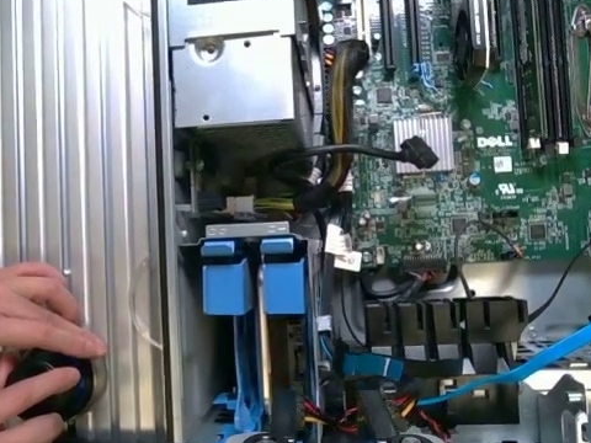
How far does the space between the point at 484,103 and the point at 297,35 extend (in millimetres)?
194

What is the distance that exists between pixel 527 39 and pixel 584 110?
71mm

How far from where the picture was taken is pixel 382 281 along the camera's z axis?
1.283 feet

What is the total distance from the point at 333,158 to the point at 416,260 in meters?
0.12

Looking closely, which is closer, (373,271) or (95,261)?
(373,271)

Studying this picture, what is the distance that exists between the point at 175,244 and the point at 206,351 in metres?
0.08

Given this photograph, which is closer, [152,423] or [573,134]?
[573,134]

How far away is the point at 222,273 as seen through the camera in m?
0.26

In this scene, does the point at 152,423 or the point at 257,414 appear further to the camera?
the point at 152,423

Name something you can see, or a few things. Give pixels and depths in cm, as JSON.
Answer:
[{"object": "black knob", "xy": [74, 398], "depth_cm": 39.2}]

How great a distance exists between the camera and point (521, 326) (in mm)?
298

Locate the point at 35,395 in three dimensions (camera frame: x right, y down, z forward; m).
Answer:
(-0.196, 0.131, 0.360)

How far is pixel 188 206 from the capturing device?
266mm

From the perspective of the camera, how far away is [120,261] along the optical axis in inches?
16.93

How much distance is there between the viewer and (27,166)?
1.451ft

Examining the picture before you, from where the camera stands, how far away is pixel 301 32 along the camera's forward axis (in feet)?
0.90

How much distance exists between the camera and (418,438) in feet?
0.33

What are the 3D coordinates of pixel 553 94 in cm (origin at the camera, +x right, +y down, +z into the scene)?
(19.5, -9.6, 36.5)
